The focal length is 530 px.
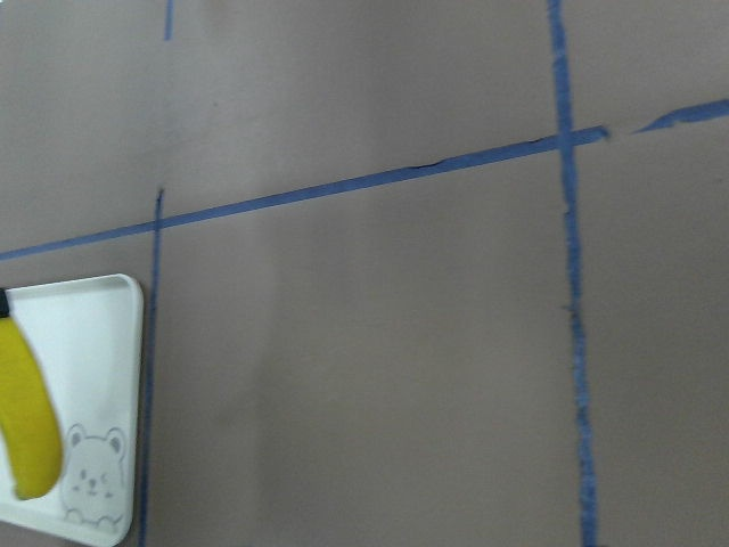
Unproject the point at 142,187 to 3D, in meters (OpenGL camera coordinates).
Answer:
(-0.239, 0.090, -0.565)

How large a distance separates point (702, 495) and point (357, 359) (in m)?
0.232

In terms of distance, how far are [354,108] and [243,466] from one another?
316 mm

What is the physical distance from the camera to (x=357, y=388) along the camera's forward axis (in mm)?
403

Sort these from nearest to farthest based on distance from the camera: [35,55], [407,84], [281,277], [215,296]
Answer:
[407,84] → [281,277] → [215,296] → [35,55]

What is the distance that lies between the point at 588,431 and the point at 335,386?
185 millimetres

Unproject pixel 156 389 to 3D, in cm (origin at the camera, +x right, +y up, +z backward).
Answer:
(-20.5, -11.5, -51.5)

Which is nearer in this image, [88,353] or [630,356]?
[630,356]

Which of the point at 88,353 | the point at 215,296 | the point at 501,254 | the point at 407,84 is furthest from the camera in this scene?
the point at 88,353

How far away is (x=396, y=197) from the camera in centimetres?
40.5

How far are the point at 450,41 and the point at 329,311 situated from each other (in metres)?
0.228

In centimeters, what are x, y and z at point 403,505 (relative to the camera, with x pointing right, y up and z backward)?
(2.7, -16.5, -37.3)

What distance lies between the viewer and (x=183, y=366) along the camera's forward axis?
50.0 cm

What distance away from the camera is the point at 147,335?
0.532 metres

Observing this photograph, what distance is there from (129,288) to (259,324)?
182mm

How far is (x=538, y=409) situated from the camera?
335 mm

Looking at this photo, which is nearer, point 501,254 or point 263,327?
point 501,254

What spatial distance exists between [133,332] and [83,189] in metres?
0.201

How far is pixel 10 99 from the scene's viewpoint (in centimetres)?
74.2

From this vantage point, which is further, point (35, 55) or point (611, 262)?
point (35, 55)

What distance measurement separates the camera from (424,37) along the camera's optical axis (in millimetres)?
410

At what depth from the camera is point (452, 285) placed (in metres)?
0.374

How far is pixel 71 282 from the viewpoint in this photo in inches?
23.29
